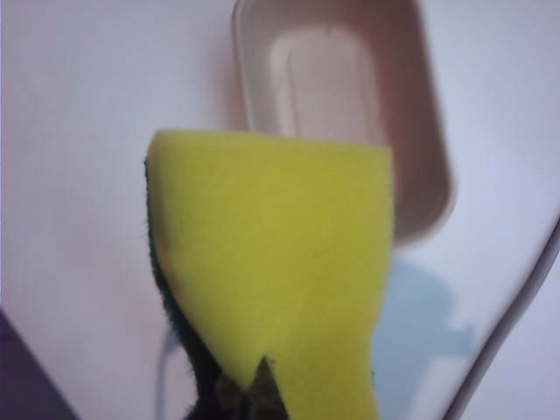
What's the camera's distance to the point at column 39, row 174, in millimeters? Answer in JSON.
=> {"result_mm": 275}
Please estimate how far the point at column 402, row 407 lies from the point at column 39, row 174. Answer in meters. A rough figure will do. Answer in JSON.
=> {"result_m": 0.28}
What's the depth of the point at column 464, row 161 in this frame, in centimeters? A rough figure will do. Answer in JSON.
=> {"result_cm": 26}
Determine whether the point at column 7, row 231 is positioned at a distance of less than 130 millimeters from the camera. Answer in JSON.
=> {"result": false}
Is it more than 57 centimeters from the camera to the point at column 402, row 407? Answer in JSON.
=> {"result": false}
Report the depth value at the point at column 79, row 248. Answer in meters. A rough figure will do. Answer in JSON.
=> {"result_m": 0.27}
